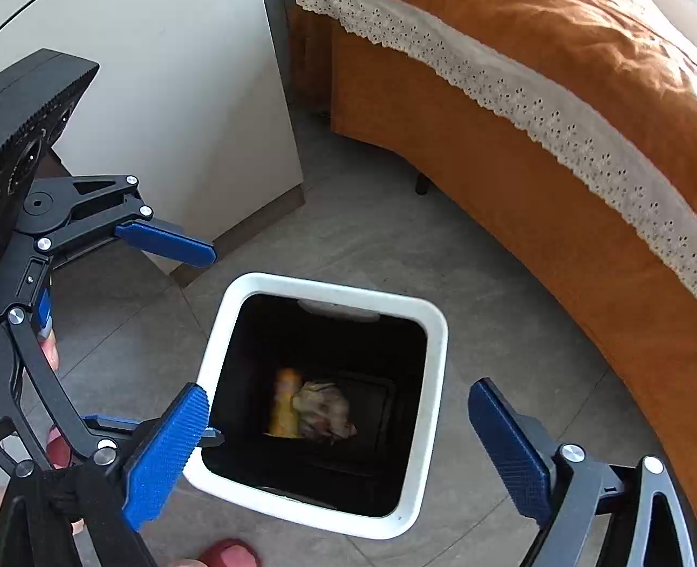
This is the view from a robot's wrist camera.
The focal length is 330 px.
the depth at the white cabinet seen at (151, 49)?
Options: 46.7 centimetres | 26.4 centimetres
26.4 centimetres

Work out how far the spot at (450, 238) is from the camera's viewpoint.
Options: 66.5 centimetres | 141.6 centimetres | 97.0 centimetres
66.5 centimetres

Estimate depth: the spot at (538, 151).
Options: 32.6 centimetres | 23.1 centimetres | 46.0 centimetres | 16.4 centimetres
32.6 centimetres

